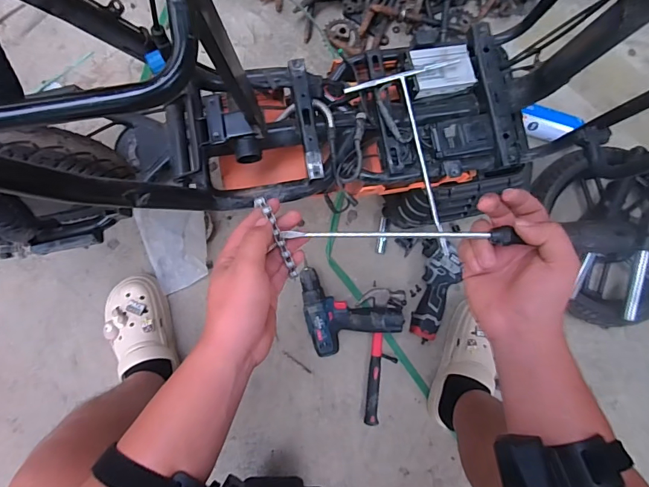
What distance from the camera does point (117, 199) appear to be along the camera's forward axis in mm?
466

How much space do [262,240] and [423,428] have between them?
0.734 m

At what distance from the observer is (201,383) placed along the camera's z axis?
32.3cm

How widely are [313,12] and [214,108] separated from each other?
1.649ft

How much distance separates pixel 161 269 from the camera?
0.884 metres

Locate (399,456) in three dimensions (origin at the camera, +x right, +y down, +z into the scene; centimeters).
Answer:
(16.4, 46.4, 91.0)

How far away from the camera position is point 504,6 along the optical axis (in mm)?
1023

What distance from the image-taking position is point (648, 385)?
102.0 centimetres

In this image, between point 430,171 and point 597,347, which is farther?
point 597,347

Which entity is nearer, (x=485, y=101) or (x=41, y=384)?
(x=485, y=101)

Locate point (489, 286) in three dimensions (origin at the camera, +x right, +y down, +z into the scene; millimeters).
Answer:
(153, 40, 389)

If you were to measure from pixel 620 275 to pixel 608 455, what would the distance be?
2.751ft

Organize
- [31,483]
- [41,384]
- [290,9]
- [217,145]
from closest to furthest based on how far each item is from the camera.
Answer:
[31,483]
[217,145]
[41,384]
[290,9]

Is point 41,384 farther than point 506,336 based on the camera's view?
Yes

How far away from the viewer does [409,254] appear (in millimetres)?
939

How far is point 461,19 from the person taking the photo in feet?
3.330

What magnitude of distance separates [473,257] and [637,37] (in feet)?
3.846

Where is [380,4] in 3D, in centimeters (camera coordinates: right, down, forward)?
(13.0, -55.4, 96.4)

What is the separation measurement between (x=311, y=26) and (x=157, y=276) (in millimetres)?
666

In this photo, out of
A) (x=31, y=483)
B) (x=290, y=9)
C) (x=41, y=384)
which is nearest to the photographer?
(x=31, y=483)

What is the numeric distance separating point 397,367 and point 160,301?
526 mm

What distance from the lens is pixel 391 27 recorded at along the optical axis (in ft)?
3.289

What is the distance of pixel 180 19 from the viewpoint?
0.944ft
